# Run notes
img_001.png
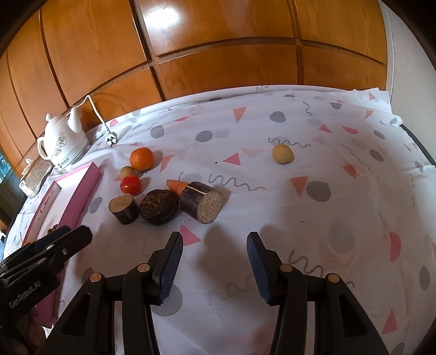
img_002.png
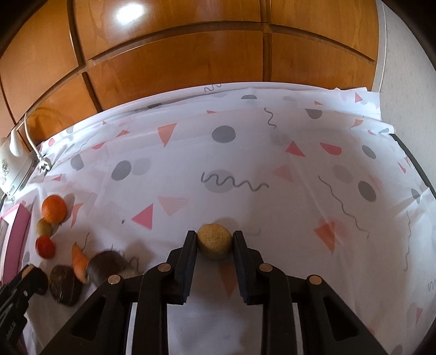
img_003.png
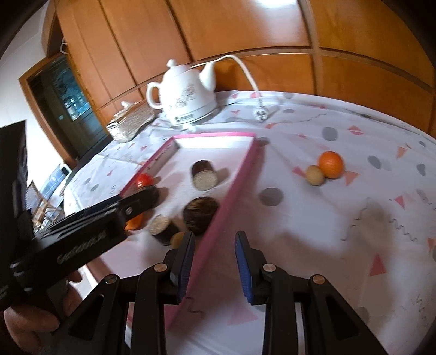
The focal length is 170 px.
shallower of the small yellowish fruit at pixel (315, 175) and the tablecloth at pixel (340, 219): tablecloth
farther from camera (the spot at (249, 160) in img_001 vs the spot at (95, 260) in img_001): spot at (249, 160) in img_001
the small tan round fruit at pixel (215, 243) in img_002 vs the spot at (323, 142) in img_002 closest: small tan round fruit at pixel (215, 243) in img_002
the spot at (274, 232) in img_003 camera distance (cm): 17.0
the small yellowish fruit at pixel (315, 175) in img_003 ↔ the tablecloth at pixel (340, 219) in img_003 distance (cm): 6.5
